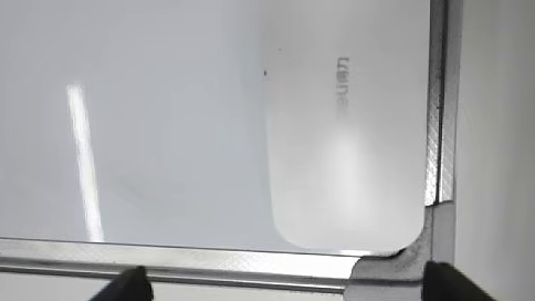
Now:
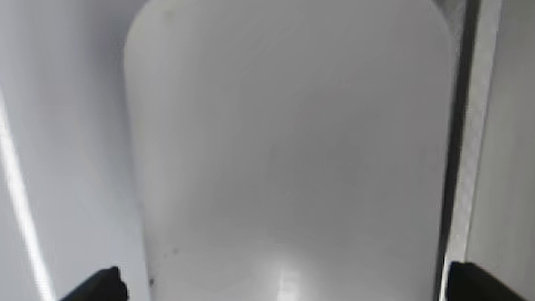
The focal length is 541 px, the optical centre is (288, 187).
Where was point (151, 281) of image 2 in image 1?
[265, 73]
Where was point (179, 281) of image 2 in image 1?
[279, 72]
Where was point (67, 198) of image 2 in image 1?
[211, 63]
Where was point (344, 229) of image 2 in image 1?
[373, 33]
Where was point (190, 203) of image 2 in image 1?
[289, 21]
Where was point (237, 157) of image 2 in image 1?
out of view
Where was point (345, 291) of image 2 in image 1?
[374, 75]
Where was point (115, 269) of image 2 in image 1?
on the gripper
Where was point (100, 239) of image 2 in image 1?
[227, 92]
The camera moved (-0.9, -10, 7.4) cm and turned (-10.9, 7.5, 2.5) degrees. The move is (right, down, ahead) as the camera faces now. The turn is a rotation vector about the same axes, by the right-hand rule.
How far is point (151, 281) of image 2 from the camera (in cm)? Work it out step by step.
Match in image 1: (265, 73)
Lens distortion: small
With the camera's turn undone = (265, 73) rotated by (10.9, -7.5, -2.5) degrees = (182, -40)
Shift in y = -40 - 281 = -321 px
Pixels from centre = -40 - 187 = -227 px
Depth = (focal length * move down - pixels from centre * move ahead) / shift = (541 * (-10) - (-227) * 7.4) / (-321) = (-5410 - (-1679.8)) / (-321) = -3730.2 / (-321) = 11.6 cm
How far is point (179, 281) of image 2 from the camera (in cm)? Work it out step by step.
Match in image 1: (279, 72)
Lens distortion: small
With the camera's turn undone = (279, 72) rotated by (10.9, -7.5, -2.5) degrees = (197, -42)
Shift in y = -42 - 281 = -323 px
Pixels from centre = -42 - 187 = -229 px
Depth = (focal length * move down - pixels from centre * move ahead) / shift = (541 * (-10) - (-229) * 7.4) / (-323) = (-5410 - (-1694.6)) / (-323) = -3715.4 / (-323) = 11.5 cm
